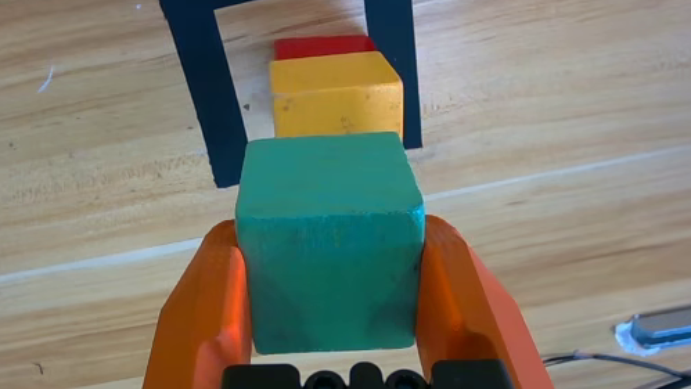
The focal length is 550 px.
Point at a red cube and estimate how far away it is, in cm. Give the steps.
Position in the image: (323, 44)
Edge pixels: (275, 49), (373, 43)
Size in the image = sqrt((373 - 275)^2 + (49 - 43)^2) = 98 px
Actual size: about 4.1 cm
Depth = focal length * actual size / size in the image = 550 * 4.1 / 98 = 23.0 cm
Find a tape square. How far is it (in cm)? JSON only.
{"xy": [189, 50], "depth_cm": 23.4}
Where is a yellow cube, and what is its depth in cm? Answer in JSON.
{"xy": [335, 94], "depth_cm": 16.5}
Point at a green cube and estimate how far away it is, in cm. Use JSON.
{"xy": [328, 237], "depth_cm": 12.5}
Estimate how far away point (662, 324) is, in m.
0.324
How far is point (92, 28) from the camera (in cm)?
22.8
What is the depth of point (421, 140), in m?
0.262
